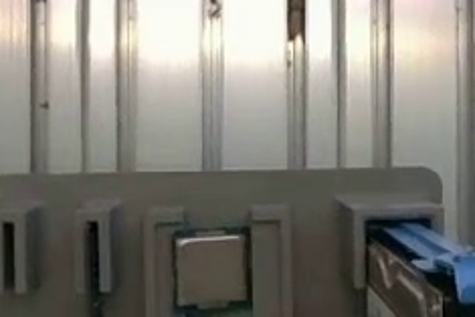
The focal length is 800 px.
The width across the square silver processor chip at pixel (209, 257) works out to 31 mm.
